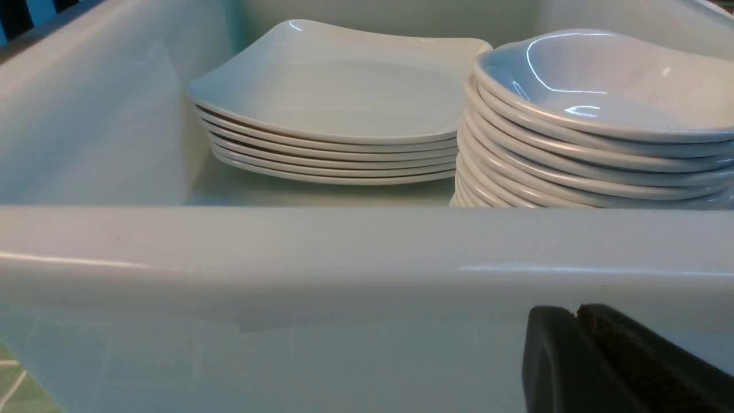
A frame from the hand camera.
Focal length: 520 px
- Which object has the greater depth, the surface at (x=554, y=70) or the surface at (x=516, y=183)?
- The surface at (x=554, y=70).
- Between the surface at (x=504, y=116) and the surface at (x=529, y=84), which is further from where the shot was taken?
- The surface at (x=529, y=84).
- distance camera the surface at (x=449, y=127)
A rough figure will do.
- 373 mm.
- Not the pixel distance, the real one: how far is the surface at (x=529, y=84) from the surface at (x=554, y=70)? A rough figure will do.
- 24 mm.
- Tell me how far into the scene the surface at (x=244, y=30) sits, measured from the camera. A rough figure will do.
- 573 mm.
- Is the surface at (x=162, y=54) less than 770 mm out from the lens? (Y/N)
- Y.
